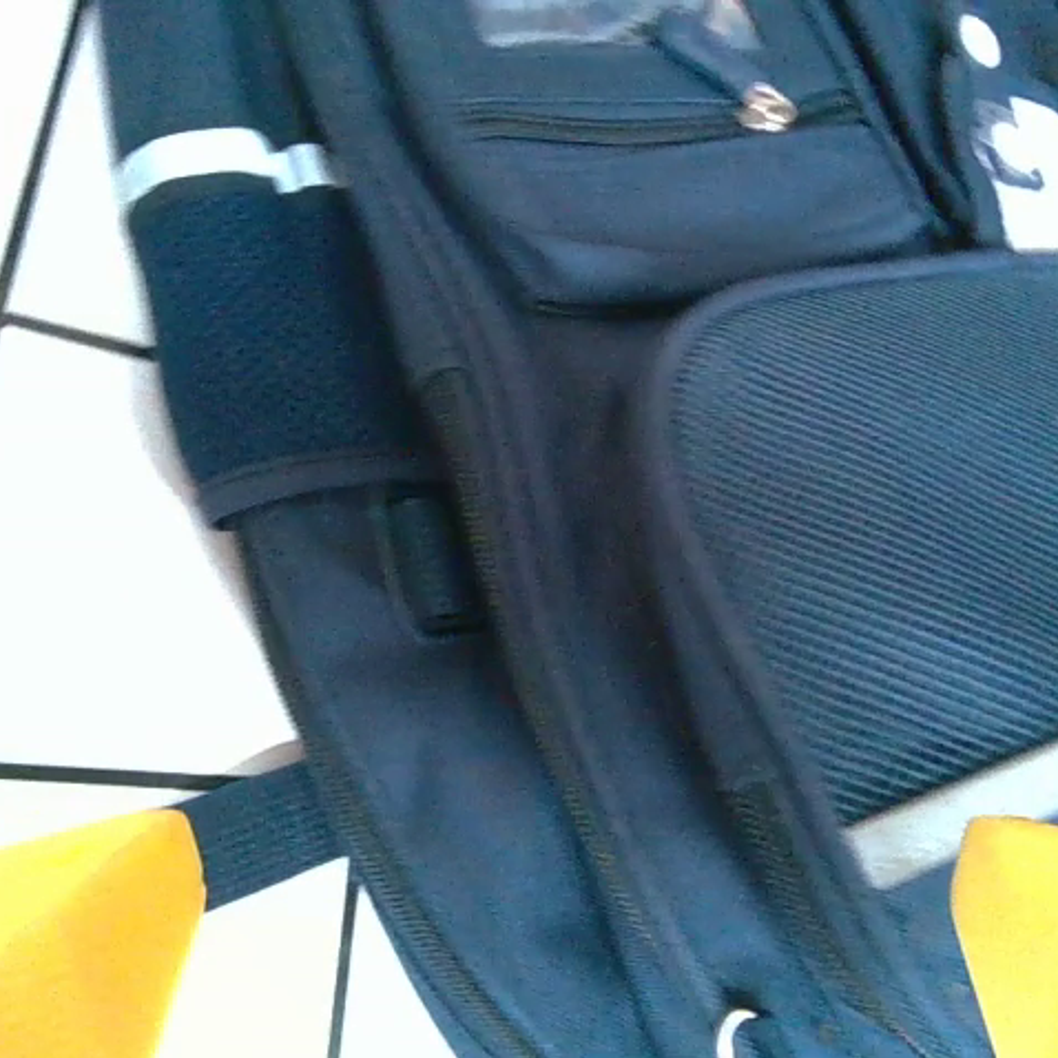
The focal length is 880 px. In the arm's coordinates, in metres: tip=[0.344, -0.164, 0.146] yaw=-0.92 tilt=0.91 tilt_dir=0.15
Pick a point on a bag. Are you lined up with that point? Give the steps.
Bag: at (731, 432)
Going straight down, the gripper lands at: (279, 829)
Gap right in the picture: about 0.042 m
Gap up in the picture: about 0.067 m
Picture right, in the arm's axes = (cos(yaw), sin(yaw)) = (cos(-0.92), sin(-0.92)) = (0.606, -0.796)
Picture up, in the arm's axes = (-sin(yaw), cos(yaw)) = (0.796, 0.606)
Move = gap right * picture right + gap up * picture up = 0.042 * (0.606, -0.796) + 0.067 * (0.796, 0.606) = (0.079, 0.007) m
Goal = tip + move = (0.344, -0.164) + (0.079, 0.007) = (0.423, -0.157) m
Distance to move = sqrt(0.079^2 + 0.007^2) = 0.079 m
Lined up (within 0.02 m)? 0.079 >= 0.02, so no
